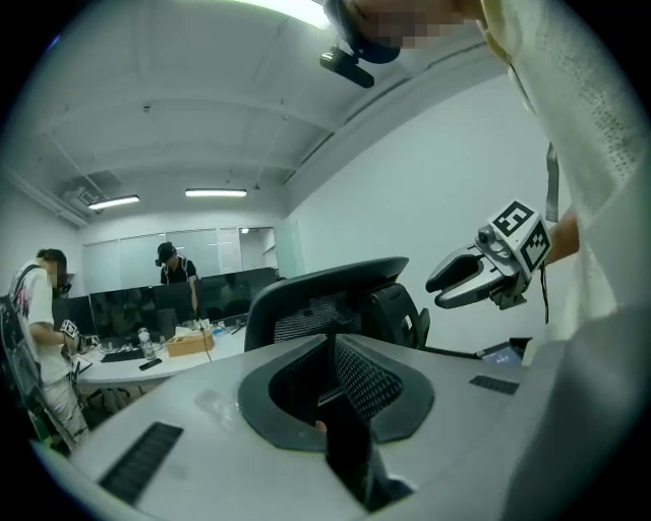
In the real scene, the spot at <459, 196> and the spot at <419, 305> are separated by 1.18 metres, point to point.
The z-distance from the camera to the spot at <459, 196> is 1.09 metres.
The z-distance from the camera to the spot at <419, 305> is 1.51 metres.
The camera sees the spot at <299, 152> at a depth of 2.94 metres.
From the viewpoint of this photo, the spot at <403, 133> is 1.36 metres away.
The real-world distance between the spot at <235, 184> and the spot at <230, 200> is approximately 0.45 metres.
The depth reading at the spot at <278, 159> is 2.95 metres.
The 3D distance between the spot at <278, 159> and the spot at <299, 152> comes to 0.50 metres.
